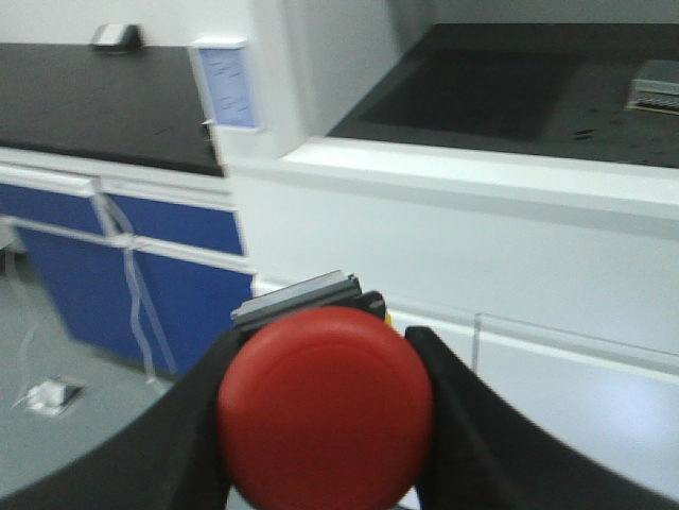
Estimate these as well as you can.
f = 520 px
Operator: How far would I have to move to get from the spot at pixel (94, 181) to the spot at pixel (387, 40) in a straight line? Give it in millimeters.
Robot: That's roughly 673 millimeters.
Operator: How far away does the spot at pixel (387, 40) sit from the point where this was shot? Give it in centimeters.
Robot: About 98.1 centimeters.
